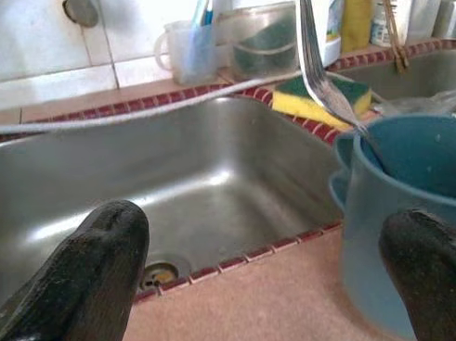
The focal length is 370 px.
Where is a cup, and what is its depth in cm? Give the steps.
Location: (191, 43)
Edges: (185, 21), (185, 84)
Apparent size = 84 - 21 = 63 px
Actual size: about 8.5 cm
Depth = focal length * actual size / apparent size = 370 * 8.5 / 63 = 49.9 cm
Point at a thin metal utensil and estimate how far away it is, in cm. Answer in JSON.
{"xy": [321, 89], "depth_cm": 17.1}
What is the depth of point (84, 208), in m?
0.52
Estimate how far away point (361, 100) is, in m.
0.42
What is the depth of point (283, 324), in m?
0.21
